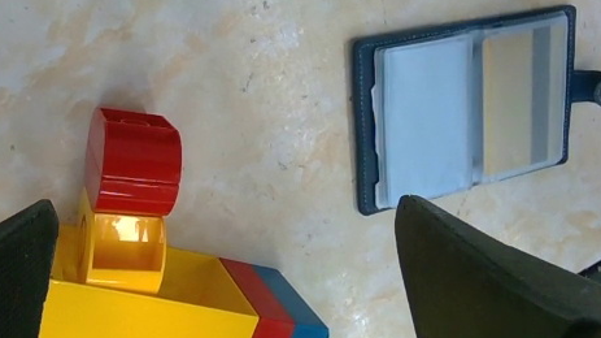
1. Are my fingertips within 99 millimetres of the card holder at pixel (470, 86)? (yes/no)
no
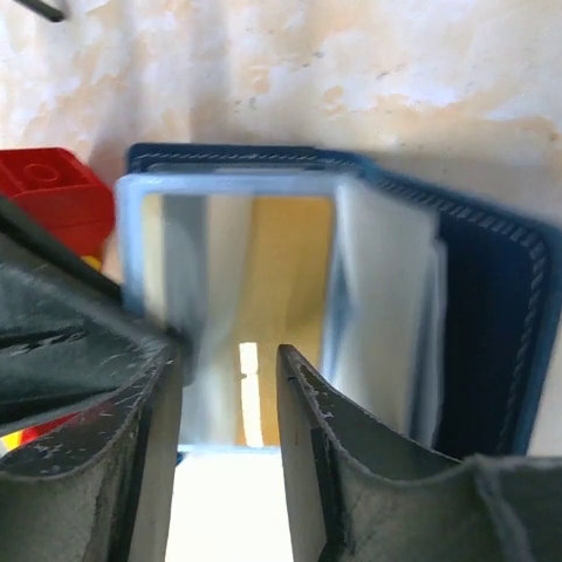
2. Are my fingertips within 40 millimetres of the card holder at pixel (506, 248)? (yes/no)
no
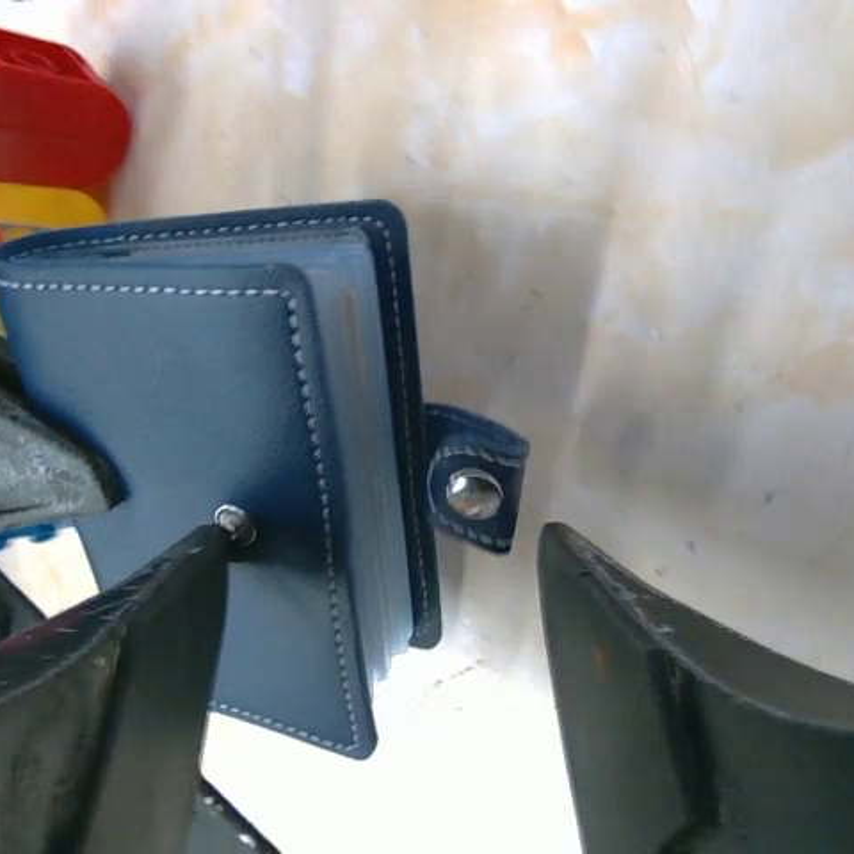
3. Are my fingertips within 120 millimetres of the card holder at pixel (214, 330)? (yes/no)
yes
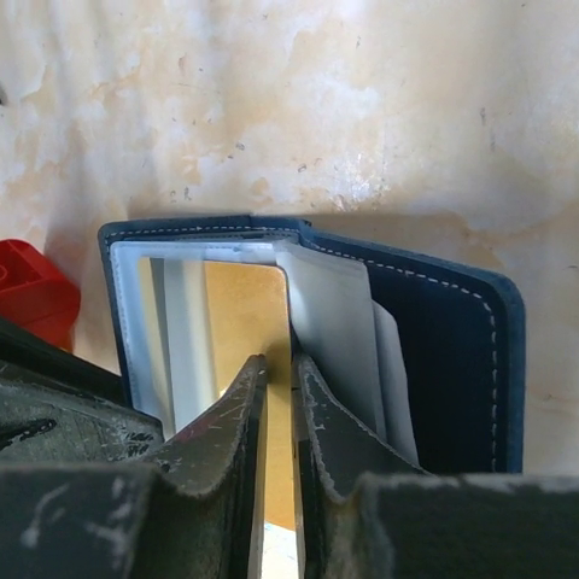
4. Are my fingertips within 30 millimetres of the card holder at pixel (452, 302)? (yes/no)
no
